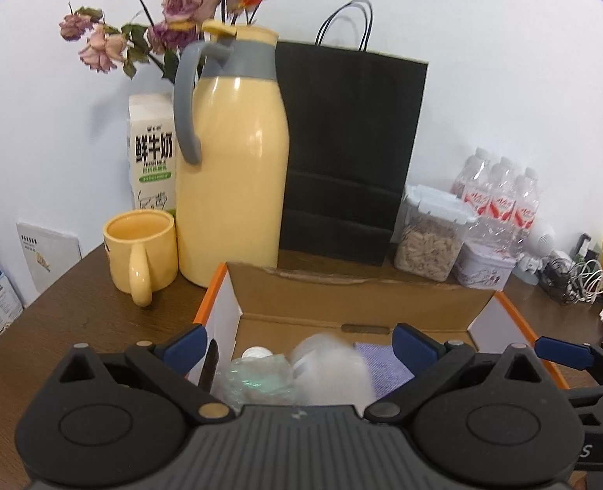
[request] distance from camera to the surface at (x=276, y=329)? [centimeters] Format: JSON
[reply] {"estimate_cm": 30.1}
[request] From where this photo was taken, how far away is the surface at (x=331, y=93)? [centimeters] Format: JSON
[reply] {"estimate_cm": 37.3}
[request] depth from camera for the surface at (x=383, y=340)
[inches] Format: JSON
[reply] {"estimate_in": 12.0}
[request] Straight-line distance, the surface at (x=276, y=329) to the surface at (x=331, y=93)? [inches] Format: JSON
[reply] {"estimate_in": 12.7}
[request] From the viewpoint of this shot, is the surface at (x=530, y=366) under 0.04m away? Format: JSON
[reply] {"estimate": false}
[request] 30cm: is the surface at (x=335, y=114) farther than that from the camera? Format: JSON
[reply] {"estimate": true}
